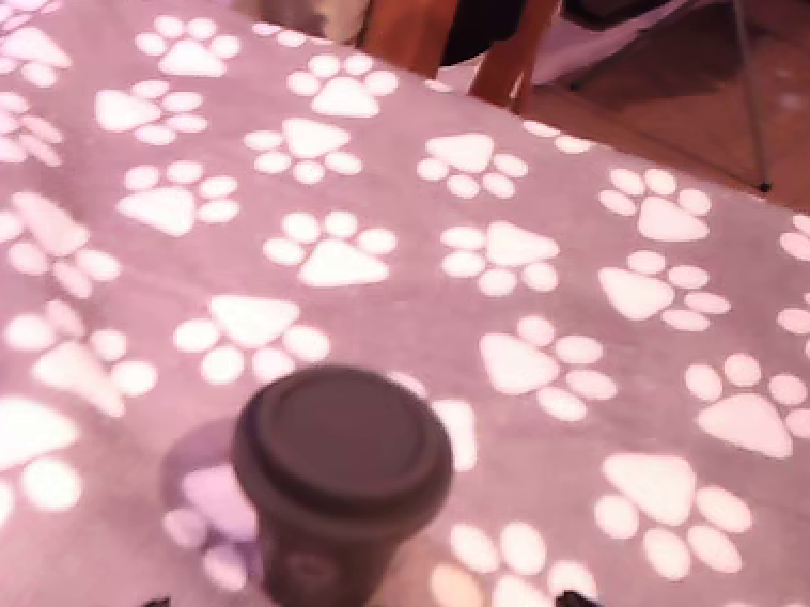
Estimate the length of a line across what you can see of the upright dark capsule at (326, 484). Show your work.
Actual span ≈ 3.3 cm
Edge pixels: (239, 416), (403, 544)
Span in the image = √((403 - 239)² + (544 - 416)²) = 208 px
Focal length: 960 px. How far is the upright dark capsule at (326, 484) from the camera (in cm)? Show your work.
Distance = focal length × actual span / span in the image = 960 × 3.3 / 208 = 15.2 cm
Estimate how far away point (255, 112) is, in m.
0.29
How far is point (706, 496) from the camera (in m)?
0.20
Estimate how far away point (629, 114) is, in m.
1.79
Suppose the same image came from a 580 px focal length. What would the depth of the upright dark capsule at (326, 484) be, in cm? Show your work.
Distance = focal length × actual span / span in the image = 580 × 3.3 / 208 = 9.2 cm
